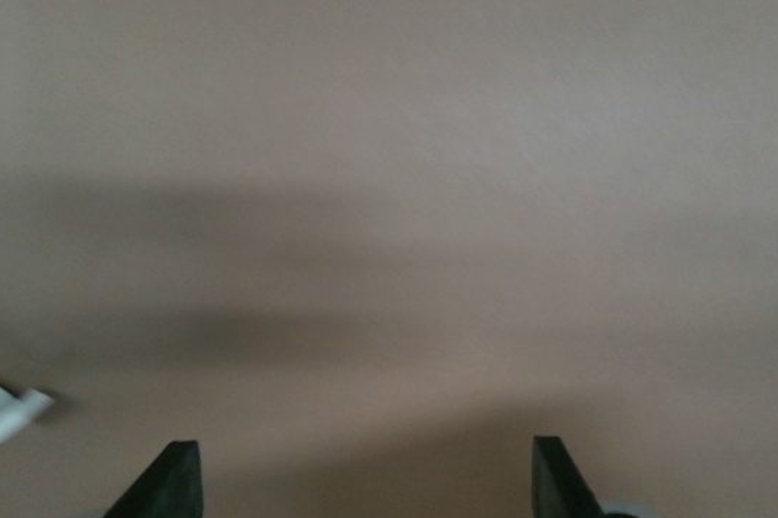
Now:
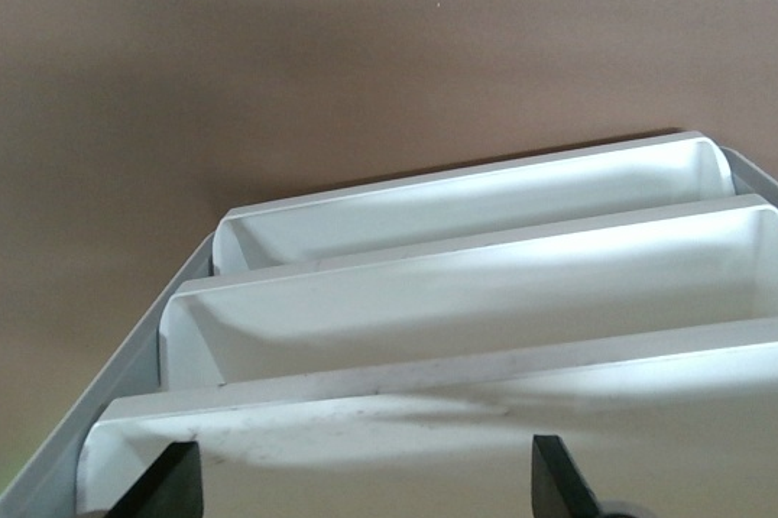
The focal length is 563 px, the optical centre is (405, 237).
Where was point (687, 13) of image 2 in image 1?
[663, 483]
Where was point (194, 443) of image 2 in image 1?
on the gripper
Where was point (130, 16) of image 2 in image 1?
[286, 516]
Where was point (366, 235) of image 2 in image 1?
out of view
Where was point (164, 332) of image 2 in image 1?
out of view
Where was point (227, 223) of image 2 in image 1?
out of view
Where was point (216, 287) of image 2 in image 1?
out of view
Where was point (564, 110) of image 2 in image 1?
out of view
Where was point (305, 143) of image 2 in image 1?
out of view
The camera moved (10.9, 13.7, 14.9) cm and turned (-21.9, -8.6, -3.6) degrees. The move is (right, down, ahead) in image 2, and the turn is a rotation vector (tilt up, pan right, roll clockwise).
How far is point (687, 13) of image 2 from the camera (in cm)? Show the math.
In image 1: (663, 483)
Lens distortion: small
Without the rotation = (663, 483) rotated by (21.9, 8.6, 3.6) degrees = (734, 281)
Shift in y = 281 - 13 = 268 px
Pixels from centre = 281 - 237 = 44 px
Depth = (focal length * move down - pixels from centre * move ahead) / shift = (563 * 13.7 - 44 * 14.9) / 268 = (7713.1 - 655.6) / 268 = 7057.5 / 268 = 26.3 cm
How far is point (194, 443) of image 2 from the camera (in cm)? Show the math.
In image 1: it moves with the camera, so can't triangulate
Depth ~ 14.6 cm
